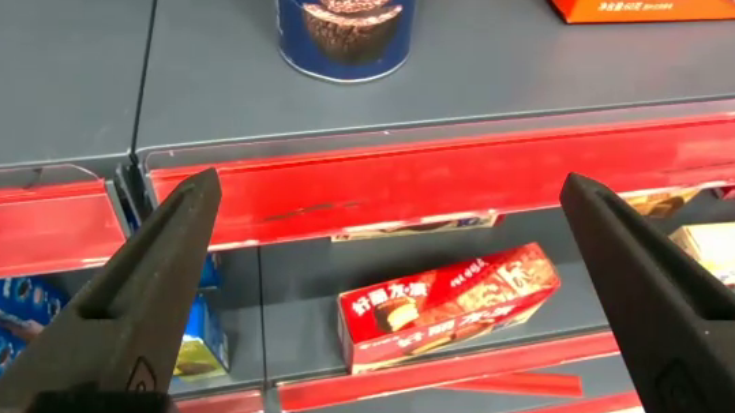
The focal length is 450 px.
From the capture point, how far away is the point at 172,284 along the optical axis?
3.44 inches

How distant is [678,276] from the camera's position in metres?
0.087

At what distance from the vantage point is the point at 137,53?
8.33 inches

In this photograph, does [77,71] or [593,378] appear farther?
[593,378]

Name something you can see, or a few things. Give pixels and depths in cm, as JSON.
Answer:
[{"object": "red box", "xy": [445, 308], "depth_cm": 45.4}, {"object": "red strip", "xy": [473, 173], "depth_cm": 21.5}]

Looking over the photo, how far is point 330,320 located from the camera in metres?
0.552

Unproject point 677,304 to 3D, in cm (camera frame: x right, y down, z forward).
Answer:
(5.5, 1.7, 7.9)

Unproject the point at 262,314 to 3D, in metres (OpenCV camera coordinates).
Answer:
(-0.130, 0.133, 0.551)

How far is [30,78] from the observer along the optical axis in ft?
0.646

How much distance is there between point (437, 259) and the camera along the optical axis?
1.967ft

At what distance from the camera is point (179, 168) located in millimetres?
185

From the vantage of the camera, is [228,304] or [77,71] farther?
[228,304]

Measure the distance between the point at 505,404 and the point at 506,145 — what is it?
51.2cm

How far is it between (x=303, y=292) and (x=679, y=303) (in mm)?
517

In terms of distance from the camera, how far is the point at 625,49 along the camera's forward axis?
238mm

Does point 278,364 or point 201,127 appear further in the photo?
point 278,364

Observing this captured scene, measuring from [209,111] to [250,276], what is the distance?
16.17 inches

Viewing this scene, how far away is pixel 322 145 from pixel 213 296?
0.425 meters
